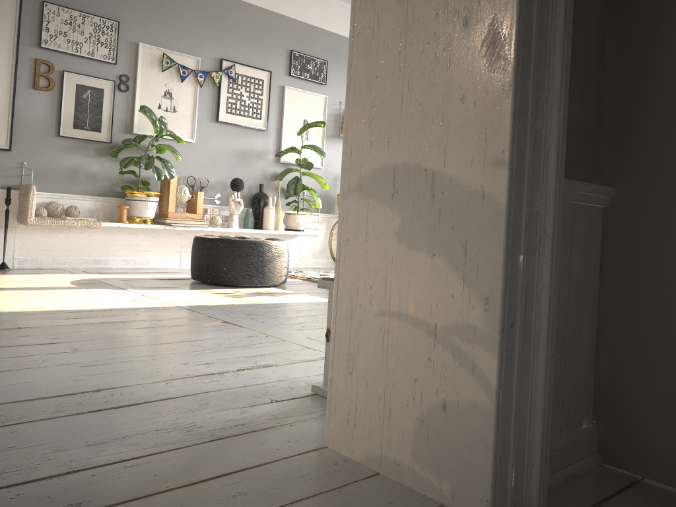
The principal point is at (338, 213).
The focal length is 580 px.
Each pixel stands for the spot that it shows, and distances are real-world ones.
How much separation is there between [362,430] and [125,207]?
3997mm

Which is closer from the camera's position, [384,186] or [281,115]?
[384,186]

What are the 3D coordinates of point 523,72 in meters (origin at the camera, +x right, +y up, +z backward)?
(0.31, 0.24, -0.99)

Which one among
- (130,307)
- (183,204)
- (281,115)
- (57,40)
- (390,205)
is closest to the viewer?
(390,205)

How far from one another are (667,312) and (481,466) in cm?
52

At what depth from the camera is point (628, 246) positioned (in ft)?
4.08

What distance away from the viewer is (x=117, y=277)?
426cm

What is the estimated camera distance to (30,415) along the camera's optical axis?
1341 millimetres

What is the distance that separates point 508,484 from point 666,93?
83cm

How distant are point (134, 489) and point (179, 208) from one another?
4.50 m

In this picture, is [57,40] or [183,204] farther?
[183,204]

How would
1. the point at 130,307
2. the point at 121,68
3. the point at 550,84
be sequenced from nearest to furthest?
1. the point at 550,84
2. the point at 130,307
3. the point at 121,68

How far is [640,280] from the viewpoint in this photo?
1.22 meters

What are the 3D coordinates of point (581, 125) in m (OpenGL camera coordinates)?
(0.51, 0.18, -1.22)

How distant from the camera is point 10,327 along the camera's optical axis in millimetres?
2286

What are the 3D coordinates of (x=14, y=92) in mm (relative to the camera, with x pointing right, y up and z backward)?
(-2443, 917, -4406)

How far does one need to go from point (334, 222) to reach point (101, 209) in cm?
258

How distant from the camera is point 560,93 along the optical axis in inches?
40.1

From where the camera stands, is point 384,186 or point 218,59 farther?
point 218,59

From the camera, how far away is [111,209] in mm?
4943

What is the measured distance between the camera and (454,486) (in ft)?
3.32

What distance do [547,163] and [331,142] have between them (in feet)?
18.3

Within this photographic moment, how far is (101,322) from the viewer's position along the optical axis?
250 cm
